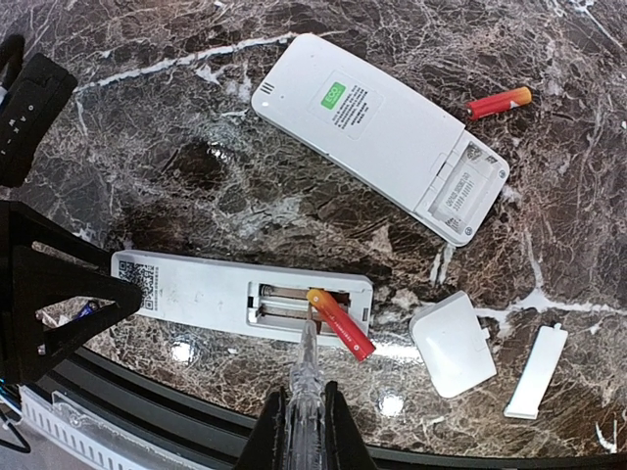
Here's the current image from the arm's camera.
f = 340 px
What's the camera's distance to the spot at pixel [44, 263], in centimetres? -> Approximately 11.2 centimetres.
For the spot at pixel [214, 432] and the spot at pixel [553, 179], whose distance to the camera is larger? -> The spot at pixel [214, 432].
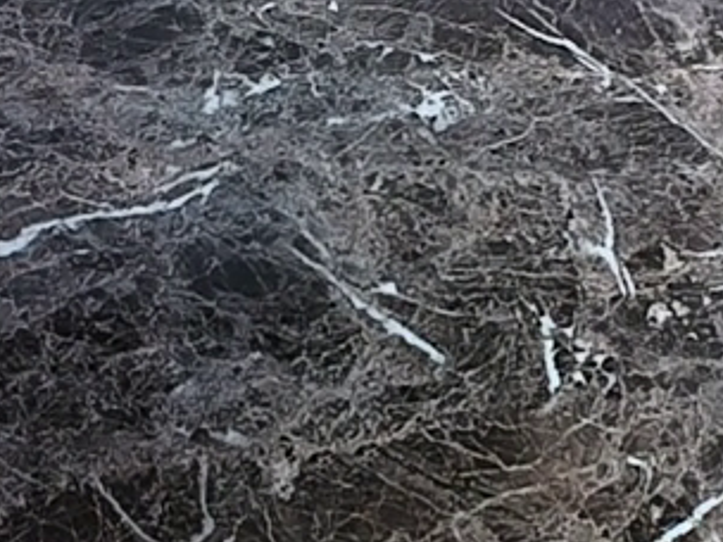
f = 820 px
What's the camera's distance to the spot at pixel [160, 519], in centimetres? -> Approximately 30.3 centimetres.
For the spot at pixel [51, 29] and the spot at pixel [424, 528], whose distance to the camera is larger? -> The spot at pixel [51, 29].
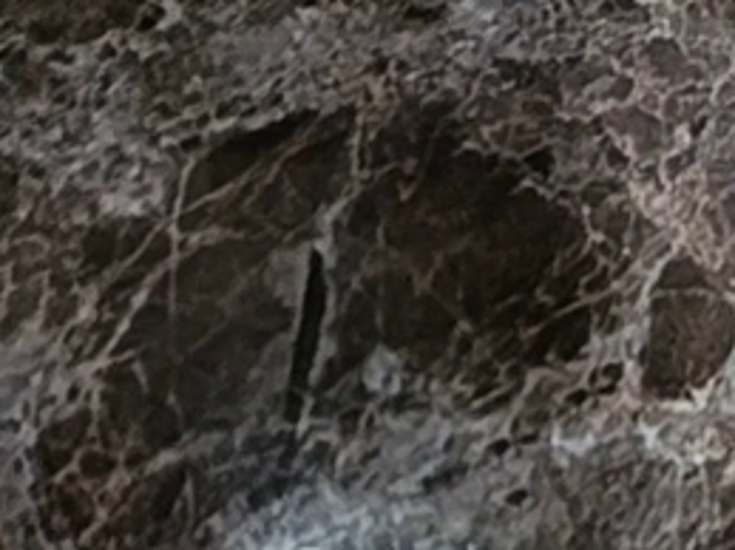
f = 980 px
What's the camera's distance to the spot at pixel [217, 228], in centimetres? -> Approximately 9.4 centimetres.
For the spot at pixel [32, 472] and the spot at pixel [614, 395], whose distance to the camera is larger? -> The spot at pixel [614, 395].
